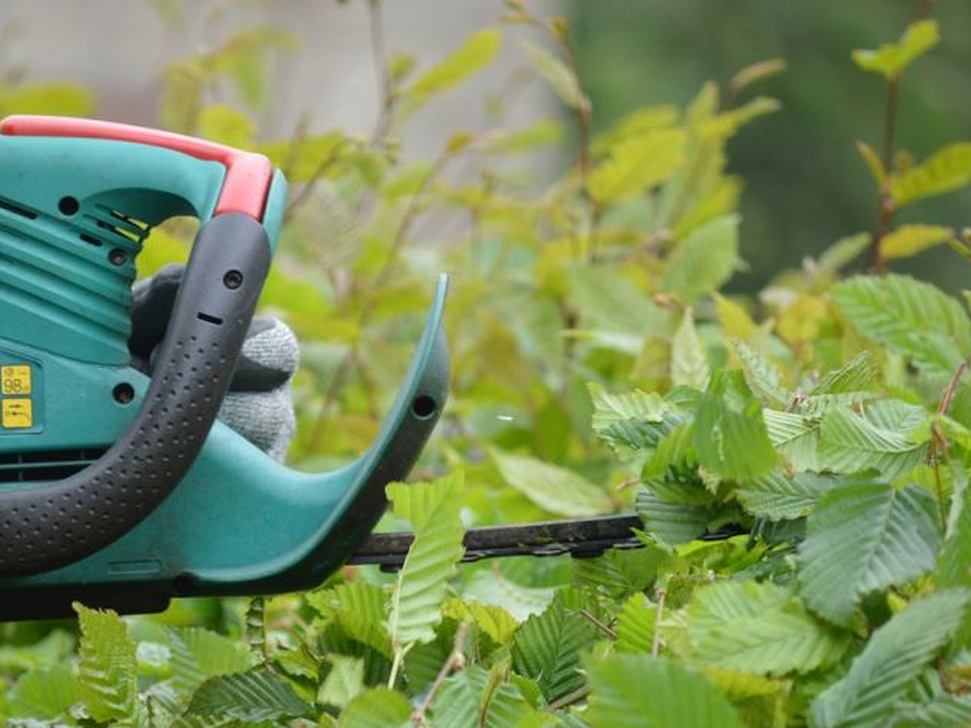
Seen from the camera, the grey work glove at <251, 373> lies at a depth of 1072 mm.
